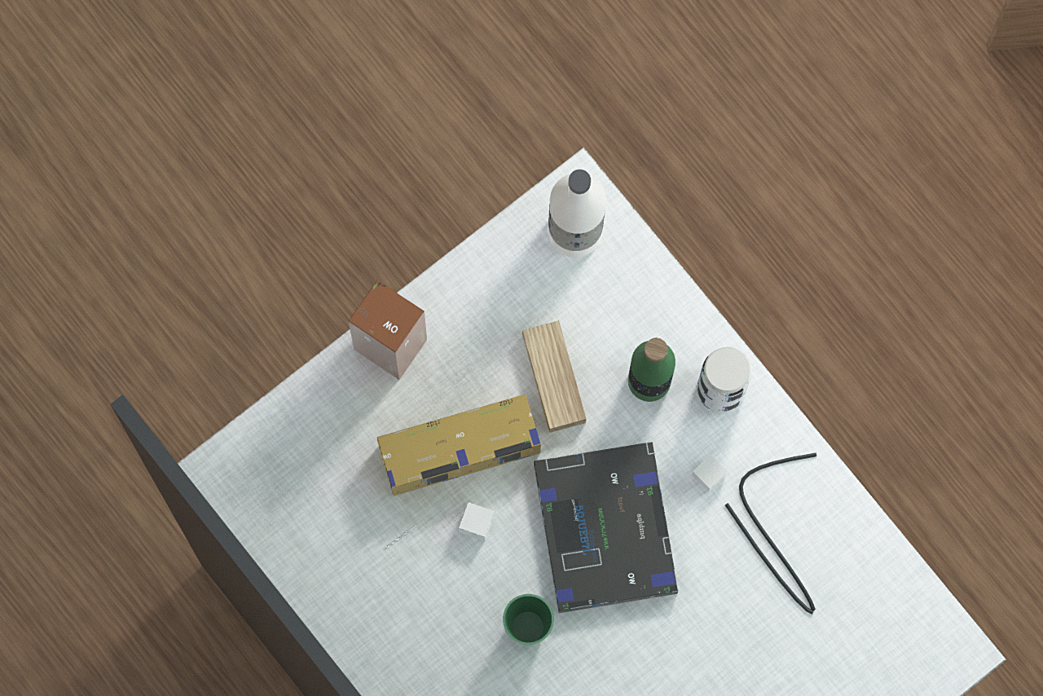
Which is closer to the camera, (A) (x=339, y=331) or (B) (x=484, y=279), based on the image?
(B) (x=484, y=279)

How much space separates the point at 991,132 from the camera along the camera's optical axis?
629.8cm

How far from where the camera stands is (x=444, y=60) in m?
6.316

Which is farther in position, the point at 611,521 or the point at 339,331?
the point at 339,331

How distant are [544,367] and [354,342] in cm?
26.3

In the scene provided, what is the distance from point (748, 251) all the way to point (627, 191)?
0.221 meters

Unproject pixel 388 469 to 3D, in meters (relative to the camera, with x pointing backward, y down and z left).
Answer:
(-5.169, 0.164, 0.181)

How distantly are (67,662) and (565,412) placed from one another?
126.6cm

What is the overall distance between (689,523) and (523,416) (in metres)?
0.276

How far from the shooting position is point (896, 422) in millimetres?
6205

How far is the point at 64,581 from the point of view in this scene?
6147mm

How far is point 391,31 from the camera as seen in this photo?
20.751ft

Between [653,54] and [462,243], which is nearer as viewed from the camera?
[462,243]

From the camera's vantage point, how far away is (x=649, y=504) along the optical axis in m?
5.205

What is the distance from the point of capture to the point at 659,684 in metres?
5.188

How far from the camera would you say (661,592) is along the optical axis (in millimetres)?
5182

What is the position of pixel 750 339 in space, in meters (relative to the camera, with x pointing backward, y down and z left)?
(-6.229, -0.014, -0.373)

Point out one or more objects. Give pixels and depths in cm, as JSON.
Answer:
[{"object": "box", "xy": [605, 527], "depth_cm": 519.8}, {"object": "cube", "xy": [709, 473], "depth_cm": 521.0}]
